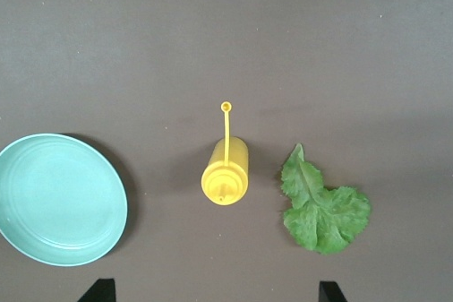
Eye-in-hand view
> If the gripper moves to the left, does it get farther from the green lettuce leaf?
yes
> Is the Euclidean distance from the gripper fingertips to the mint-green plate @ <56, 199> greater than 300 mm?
yes
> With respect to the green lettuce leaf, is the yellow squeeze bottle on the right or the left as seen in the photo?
left
